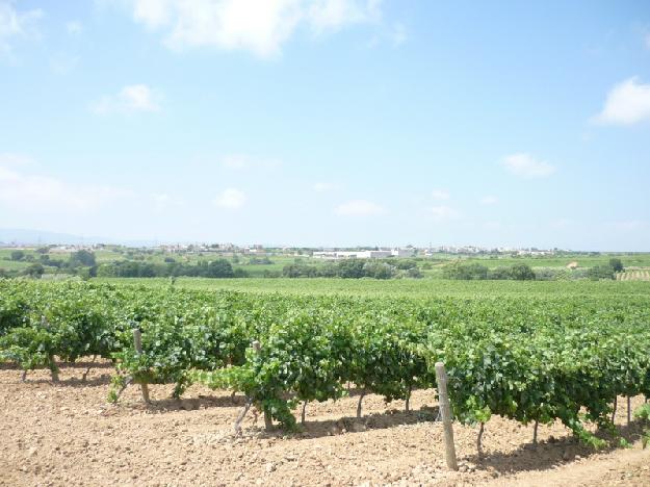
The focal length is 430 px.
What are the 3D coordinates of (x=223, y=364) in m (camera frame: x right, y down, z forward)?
(-2.52, 3.00, 10.66)

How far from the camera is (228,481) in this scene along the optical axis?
598cm

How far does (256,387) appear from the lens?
25.1 feet

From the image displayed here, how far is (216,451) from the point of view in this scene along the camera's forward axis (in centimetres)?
686

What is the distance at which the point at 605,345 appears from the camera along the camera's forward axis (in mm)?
8633

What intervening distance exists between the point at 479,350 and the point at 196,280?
71170 millimetres

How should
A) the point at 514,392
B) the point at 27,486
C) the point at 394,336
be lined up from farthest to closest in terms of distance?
1. the point at 394,336
2. the point at 514,392
3. the point at 27,486

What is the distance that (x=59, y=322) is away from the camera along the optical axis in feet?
39.6

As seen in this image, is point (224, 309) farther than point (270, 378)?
Yes

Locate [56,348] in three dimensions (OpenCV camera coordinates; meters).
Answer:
(-7.22, 2.81, 11.59)

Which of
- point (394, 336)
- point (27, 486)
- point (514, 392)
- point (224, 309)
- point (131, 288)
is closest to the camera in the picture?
point (27, 486)

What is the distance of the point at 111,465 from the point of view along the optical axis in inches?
252

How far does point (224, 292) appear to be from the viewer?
97.0 feet

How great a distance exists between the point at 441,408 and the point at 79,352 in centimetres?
1027

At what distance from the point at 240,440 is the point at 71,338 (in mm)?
7155

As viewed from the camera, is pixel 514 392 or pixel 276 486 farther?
pixel 514 392

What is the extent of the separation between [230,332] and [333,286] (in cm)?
5051

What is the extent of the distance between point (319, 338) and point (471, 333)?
20.0 feet

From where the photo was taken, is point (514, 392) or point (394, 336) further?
point (394, 336)

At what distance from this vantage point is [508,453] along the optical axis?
23.7 feet

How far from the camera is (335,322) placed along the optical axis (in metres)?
9.44

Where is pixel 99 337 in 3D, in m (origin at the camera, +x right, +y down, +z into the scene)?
(-6.27, 2.62, 11.96)

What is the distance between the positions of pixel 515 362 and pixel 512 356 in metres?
0.18
